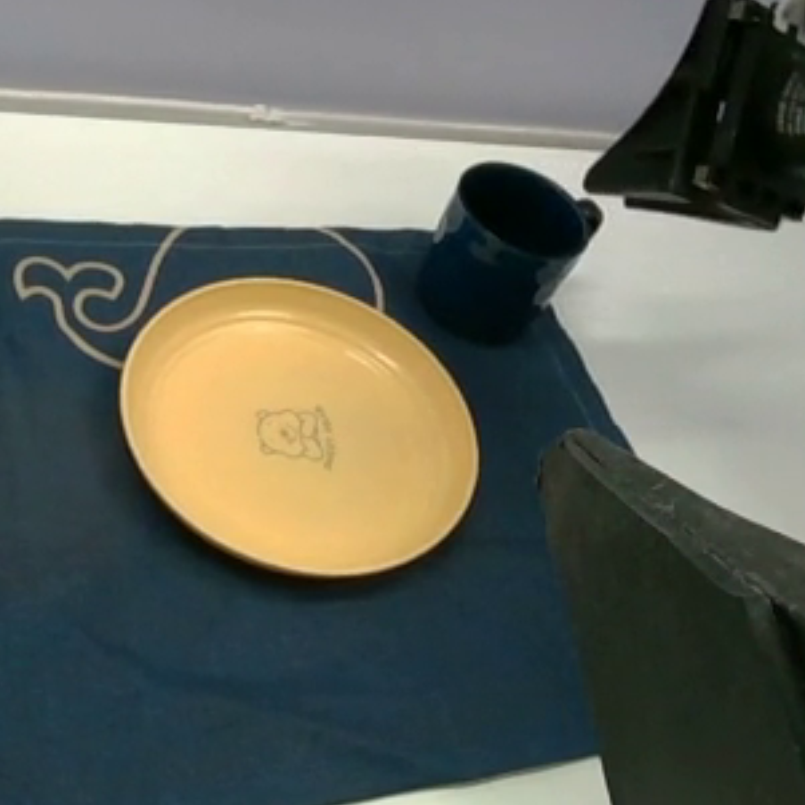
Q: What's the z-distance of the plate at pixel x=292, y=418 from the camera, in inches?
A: 23.0in
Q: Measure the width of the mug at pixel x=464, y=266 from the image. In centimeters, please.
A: 8.2cm
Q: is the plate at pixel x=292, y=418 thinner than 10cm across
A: no
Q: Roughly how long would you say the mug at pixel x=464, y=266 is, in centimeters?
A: 11.6cm
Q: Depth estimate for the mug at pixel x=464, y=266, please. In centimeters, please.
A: 64.2cm
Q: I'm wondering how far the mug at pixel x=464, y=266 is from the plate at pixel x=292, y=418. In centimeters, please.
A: 14.8cm
